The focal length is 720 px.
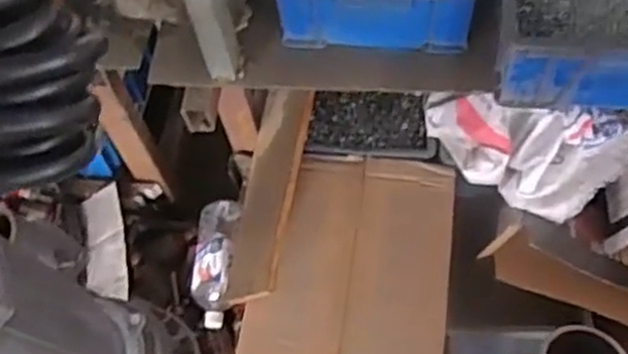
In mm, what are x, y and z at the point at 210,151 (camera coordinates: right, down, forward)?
(-226, -55, 1582)

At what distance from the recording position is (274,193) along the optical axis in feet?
3.912

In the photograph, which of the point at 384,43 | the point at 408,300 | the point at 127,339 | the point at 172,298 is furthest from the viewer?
the point at 172,298

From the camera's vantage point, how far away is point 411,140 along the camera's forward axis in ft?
4.344

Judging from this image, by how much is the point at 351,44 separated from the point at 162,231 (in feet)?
2.200

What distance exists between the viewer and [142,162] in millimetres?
1391

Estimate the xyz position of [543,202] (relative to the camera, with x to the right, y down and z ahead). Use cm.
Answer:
(39.0, 4.3, 120.7)

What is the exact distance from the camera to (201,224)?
4.496 ft

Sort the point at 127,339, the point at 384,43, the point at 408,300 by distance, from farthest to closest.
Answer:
the point at 408,300
the point at 384,43
the point at 127,339

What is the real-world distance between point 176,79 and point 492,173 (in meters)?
0.514

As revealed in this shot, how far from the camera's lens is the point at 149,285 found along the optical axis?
4.550 feet

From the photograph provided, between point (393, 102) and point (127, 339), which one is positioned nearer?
point (127, 339)

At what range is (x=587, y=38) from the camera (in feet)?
3.129

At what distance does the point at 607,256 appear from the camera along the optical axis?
1235 mm

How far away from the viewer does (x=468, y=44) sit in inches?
41.86

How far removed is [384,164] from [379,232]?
129 mm

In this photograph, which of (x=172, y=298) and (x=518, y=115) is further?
(x=172, y=298)

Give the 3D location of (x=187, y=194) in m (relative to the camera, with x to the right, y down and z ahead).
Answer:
(-0.272, 0.037, 1.577)

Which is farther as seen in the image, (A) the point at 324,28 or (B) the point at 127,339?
(A) the point at 324,28

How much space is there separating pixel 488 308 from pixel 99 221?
0.754m

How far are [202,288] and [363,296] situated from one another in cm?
31.0

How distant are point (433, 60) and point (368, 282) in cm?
38.0

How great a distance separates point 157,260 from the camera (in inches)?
59.52
